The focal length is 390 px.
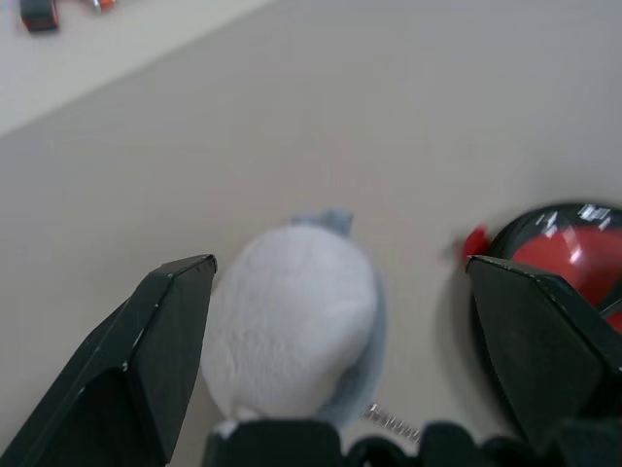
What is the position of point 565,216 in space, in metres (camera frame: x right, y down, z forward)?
(0.141, -0.010, 0.210)

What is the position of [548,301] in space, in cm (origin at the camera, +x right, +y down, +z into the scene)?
(4.5, 1.2, 7.2)

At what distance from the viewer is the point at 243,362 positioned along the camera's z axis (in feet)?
0.40

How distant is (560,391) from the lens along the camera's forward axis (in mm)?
67

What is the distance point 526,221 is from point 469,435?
0.598 feet

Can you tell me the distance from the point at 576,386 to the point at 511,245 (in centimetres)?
15.1

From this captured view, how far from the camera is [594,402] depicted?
61mm

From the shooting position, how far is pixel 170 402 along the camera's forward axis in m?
0.07

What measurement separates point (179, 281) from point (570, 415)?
0.08m

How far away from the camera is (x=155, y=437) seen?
0.07m

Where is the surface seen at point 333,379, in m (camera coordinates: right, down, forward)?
(0.007, 0.047, 0.125)

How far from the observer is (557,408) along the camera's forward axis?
68 millimetres

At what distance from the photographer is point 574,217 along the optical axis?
21.0 cm

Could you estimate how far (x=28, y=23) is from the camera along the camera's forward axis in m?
0.34

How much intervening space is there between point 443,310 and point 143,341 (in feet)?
0.49

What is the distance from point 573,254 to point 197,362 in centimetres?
19.9

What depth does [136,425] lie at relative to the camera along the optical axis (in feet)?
0.21
